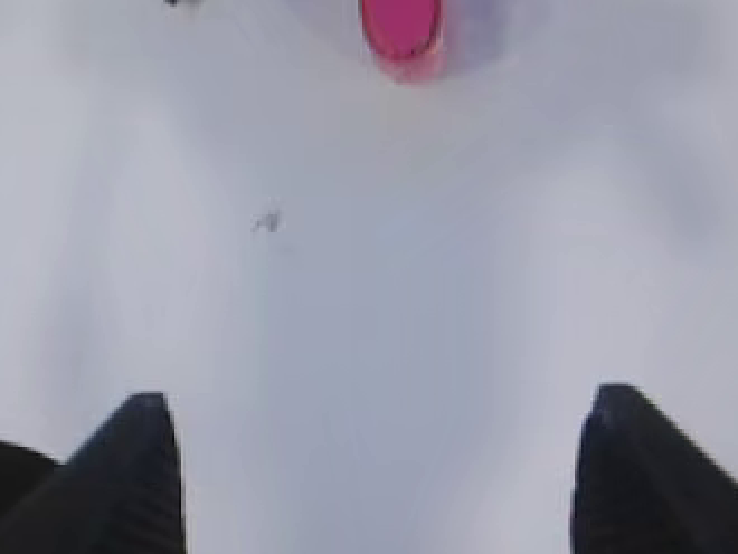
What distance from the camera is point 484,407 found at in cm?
29.2

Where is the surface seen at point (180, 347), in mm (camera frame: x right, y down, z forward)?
(-51, 19, 301)

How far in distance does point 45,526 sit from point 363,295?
0.204 meters

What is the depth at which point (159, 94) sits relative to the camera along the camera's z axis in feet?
0.961

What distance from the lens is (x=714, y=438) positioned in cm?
28.5

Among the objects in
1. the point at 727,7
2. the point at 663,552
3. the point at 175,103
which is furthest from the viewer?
the point at 175,103

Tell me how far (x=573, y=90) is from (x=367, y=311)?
79 millimetres

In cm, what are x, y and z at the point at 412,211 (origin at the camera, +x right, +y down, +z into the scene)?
(1.1, -1.7, 28.8)

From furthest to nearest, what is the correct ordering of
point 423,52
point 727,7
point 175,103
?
point 175,103, point 727,7, point 423,52

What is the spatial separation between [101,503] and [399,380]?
0.666 ft

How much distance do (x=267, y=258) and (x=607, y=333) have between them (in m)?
0.091

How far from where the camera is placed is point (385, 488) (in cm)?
29.8

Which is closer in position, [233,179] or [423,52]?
[423,52]

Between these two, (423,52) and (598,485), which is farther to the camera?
(423,52)

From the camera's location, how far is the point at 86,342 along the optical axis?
0.998 ft

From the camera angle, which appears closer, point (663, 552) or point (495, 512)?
point (663, 552)

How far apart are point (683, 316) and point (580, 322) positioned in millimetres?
26

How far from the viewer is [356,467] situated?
0.299 metres

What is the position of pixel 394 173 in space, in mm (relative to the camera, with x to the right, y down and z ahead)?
(7, -27, 287)

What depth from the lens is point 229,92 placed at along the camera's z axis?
11.44 inches

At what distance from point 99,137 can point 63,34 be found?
29 millimetres

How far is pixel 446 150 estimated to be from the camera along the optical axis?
11.21 inches

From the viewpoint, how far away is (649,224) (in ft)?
0.919
